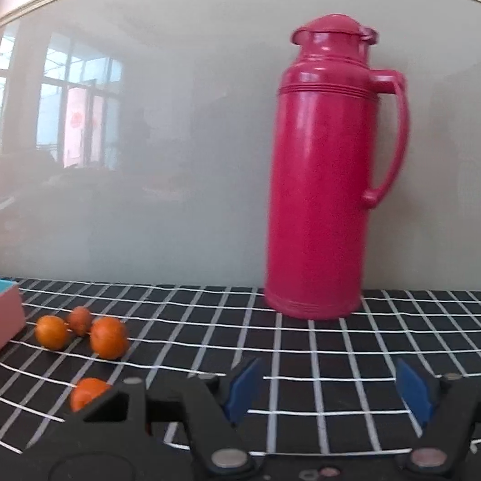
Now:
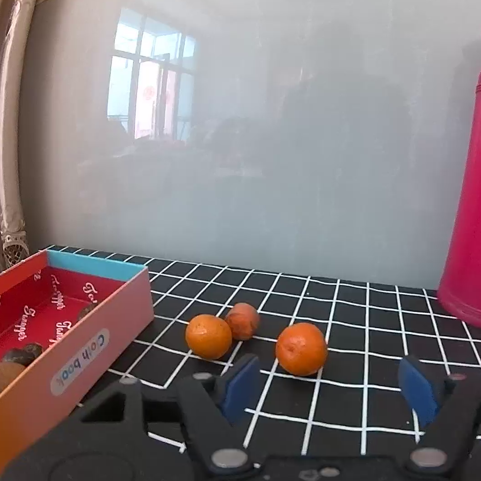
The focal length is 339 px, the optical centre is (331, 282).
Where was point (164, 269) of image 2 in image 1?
[45, 287]
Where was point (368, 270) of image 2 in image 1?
[208, 275]
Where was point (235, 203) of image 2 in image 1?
[97, 226]
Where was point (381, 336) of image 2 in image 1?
[193, 329]
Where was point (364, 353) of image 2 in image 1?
[170, 343]
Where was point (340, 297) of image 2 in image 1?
[174, 300]
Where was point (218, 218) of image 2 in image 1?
[86, 240]
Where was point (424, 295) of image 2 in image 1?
[253, 292]
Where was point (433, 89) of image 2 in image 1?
[253, 101]
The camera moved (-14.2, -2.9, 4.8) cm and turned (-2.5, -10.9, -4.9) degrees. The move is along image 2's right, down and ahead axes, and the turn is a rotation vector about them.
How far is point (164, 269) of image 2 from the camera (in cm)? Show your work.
Match in image 1: (45, 287)
Lens distortion: too large to triangulate
Depth by eye ≈ 42.8 cm
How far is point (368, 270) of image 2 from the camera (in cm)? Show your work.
Match in image 1: (208, 275)
Lens distortion: too large to triangulate
Depth by eye ≈ 48.3 cm
